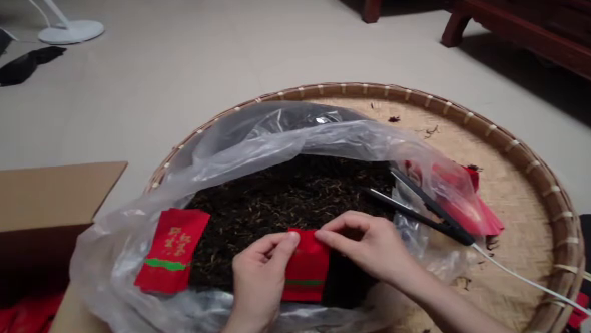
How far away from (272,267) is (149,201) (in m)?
0.223

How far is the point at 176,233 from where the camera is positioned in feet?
1.502

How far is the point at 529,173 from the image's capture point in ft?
1.809

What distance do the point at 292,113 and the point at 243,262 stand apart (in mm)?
300

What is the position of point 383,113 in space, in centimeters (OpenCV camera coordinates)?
(20.6, -16.4, 70.2)

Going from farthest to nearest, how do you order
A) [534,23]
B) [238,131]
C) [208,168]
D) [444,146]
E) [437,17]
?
[437,17] > [534,23] > [444,146] > [238,131] > [208,168]

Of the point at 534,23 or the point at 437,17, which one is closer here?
the point at 534,23

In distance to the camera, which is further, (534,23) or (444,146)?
(534,23)

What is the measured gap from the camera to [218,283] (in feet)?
1.448

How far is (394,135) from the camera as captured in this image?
44.7 cm

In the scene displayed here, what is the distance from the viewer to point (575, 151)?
3.741 ft

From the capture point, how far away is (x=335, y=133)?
1.552 feet

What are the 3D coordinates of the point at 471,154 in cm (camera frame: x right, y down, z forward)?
(35.8, -3.2, 62.0)

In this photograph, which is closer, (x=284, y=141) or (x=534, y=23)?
(x=284, y=141)

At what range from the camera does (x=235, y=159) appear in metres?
0.421

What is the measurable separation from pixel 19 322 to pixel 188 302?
657 mm

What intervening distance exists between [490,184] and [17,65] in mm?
2104

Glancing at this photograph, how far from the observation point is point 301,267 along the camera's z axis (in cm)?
39.8

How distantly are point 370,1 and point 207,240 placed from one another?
6.297 ft

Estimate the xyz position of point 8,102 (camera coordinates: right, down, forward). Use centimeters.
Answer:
(-121.0, -36.5, 134.4)

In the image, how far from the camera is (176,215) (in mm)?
469

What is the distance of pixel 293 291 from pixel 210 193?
0.664 ft

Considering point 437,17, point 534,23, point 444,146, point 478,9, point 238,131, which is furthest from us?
point 437,17
